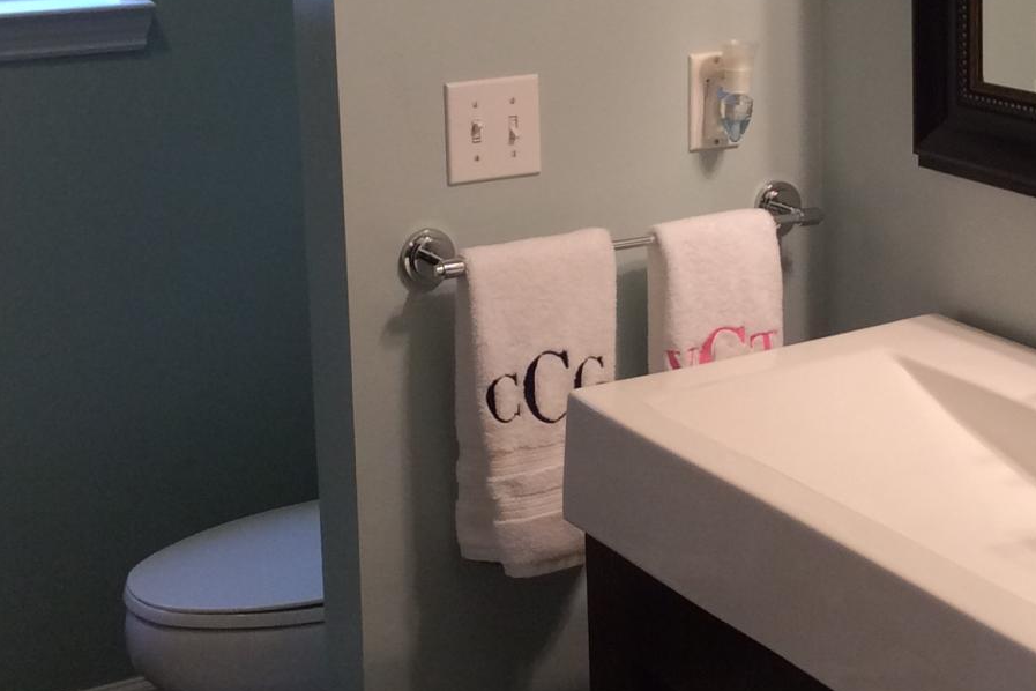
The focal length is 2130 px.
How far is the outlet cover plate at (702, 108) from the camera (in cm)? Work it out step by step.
Edges: (705, 51), (700, 151)
True span ≈ 12.0 cm
Span in pixels = √((705 - 700)² + (151 - 51)²) = 100 px
Depth = focal length × true span / span in pixels = 2130 × 12.0 / 100 = 255.6 cm
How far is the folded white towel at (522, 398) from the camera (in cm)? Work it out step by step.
Edges: (535, 237), (535, 576)
True span ≈ 38.0 cm
Span in pixels = 576 - 237 = 339 px
Depth = focal length × true span / span in pixels = 2130 × 38.0 / 339 = 238.8 cm
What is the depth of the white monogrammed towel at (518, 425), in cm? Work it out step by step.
Edges: (535, 237), (535, 576)
True span ≈ 38.1 cm
Span in pixels = 576 - 237 = 339 px
Depth = focal length × true span / span in pixels = 2130 × 38.1 / 339 = 239.4 cm
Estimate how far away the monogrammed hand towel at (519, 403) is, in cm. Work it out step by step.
Edges: (535, 237), (535, 576)
True span ≈ 38.0 cm
Span in pixels = 576 - 237 = 339 px
Depth = focal length × true span / span in pixels = 2130 × 38.0 / 339 = 238.8 cm
